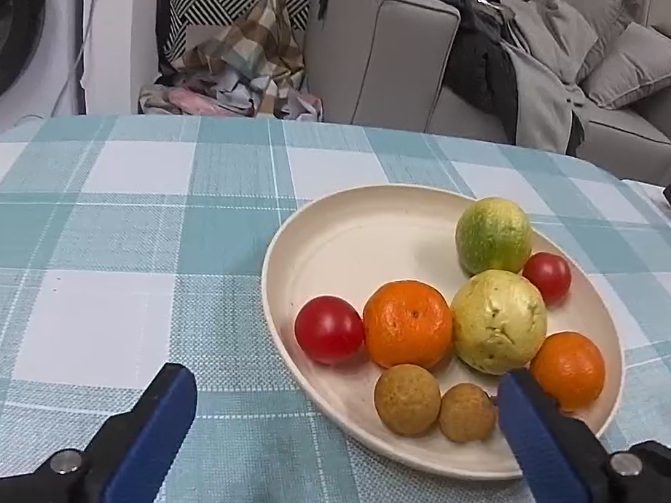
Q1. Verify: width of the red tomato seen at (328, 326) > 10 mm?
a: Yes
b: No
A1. a

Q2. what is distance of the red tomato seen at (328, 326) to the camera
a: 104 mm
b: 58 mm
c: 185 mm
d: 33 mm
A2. c

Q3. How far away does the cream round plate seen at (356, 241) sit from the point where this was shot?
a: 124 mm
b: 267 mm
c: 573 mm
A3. b

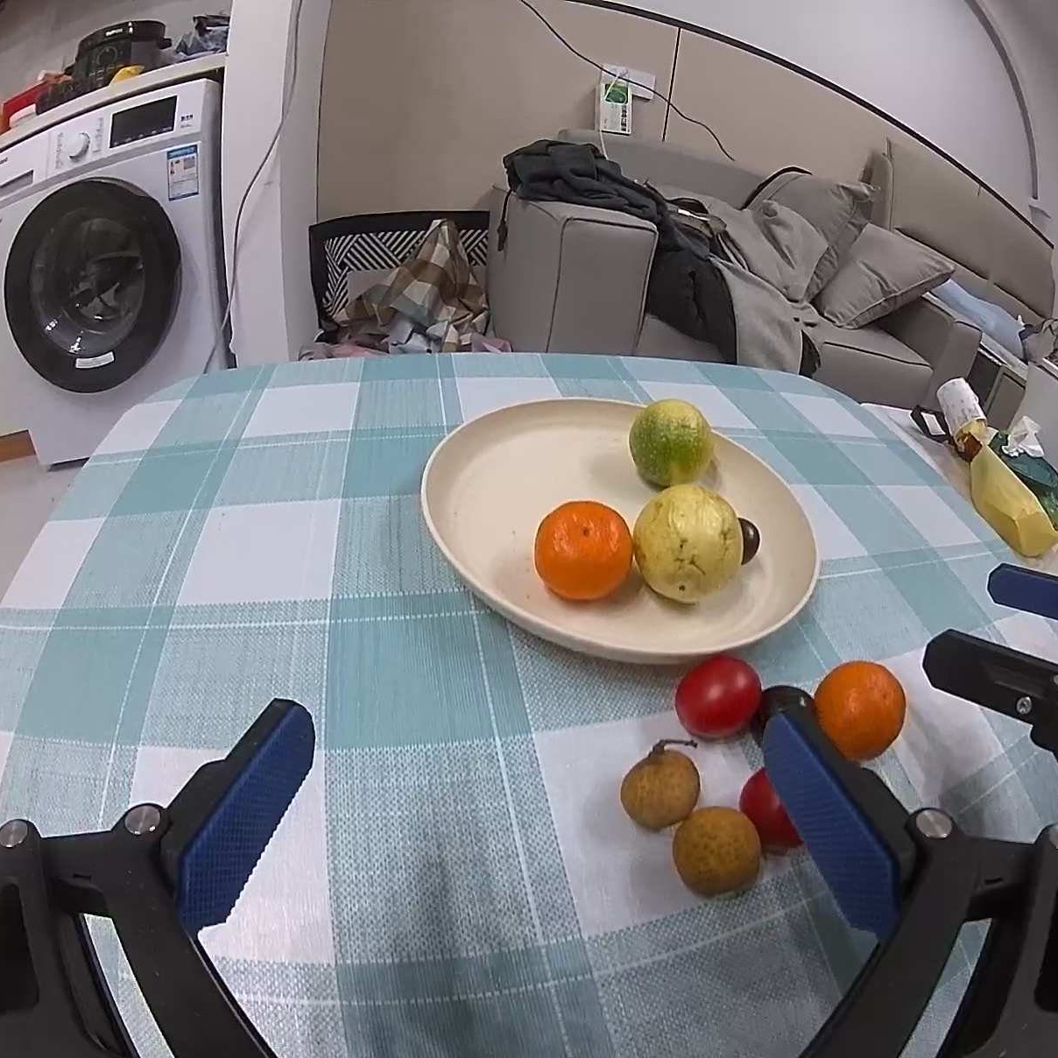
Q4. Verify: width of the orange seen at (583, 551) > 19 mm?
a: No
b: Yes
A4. b

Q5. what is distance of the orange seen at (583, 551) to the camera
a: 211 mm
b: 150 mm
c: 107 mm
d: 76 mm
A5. a

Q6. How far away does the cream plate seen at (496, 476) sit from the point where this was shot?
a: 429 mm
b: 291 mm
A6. b

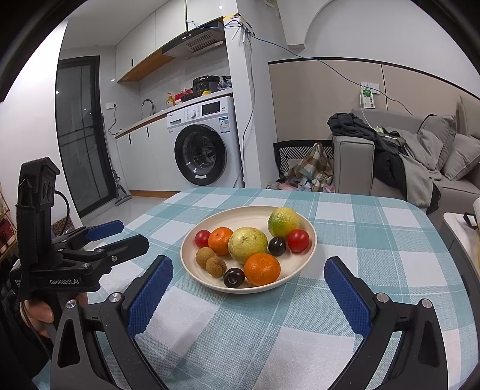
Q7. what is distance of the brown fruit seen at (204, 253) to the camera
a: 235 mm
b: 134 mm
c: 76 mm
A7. a

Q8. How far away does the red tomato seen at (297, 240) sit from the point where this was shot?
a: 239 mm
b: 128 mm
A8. a

